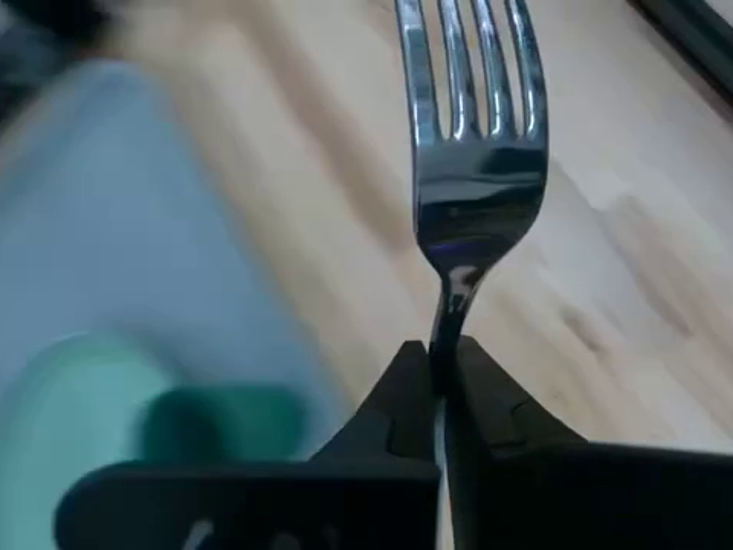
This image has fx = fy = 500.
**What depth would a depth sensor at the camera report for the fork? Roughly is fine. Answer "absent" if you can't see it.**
Looks like 88 mm.

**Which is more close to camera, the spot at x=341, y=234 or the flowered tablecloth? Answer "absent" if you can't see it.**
absent

